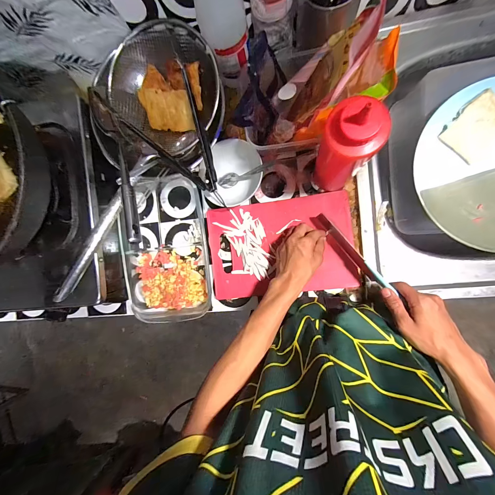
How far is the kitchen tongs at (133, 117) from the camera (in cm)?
41.6
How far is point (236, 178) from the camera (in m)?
0.456
